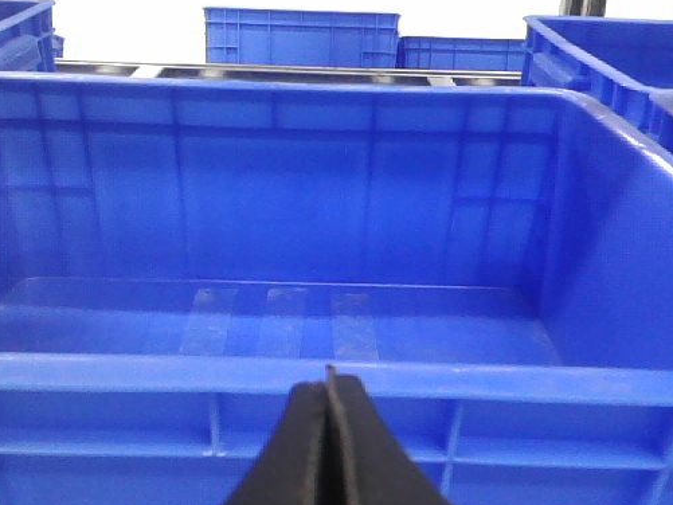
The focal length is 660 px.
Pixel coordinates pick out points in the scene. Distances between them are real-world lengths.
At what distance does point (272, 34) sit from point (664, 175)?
1.24 m

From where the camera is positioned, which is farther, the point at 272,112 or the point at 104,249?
the point at 104,249

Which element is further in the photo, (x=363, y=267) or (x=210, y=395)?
(x=363, y=267)

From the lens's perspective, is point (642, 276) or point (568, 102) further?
point (568, 102)

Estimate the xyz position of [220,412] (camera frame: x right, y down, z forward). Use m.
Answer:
(-0.033, 0.045, 0.186)

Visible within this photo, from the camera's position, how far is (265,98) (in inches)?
17.65

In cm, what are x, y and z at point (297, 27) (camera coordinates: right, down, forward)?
(-8.5, -49.1, 144.3)

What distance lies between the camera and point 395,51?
1474 mm

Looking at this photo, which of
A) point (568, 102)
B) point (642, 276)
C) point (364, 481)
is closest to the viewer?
point (364, 481)

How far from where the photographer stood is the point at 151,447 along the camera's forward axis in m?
0.19

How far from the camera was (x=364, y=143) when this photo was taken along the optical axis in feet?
1.53

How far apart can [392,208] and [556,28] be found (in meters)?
0.37

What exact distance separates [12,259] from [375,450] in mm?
470

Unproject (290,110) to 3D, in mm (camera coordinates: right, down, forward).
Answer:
(-31, -97, 453)

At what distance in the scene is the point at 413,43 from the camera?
1776mm

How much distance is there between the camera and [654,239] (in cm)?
34.1

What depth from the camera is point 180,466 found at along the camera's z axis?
0.652ft

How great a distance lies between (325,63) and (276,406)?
1369 mm

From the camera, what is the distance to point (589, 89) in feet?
1.79

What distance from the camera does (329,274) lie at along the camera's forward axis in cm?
51.7

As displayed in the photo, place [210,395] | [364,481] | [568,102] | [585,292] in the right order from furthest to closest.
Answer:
1. [568,102]
2. [585,292]
3. [210,395]
4. [364,481]

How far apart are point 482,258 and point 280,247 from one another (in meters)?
0.16

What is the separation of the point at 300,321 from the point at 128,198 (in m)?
0.15
